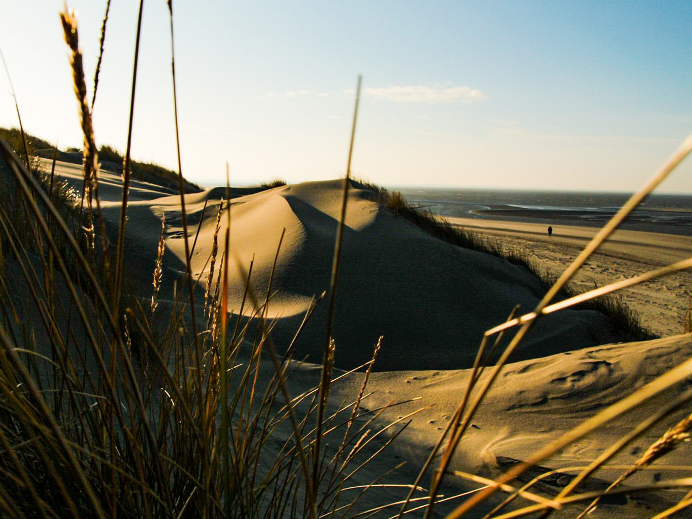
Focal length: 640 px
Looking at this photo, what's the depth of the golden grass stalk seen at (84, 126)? 58.0 centimeters.
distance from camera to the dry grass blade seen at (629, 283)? 54.7 centimeters.
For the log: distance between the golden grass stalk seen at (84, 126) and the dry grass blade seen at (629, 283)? 49.8 centimeters.
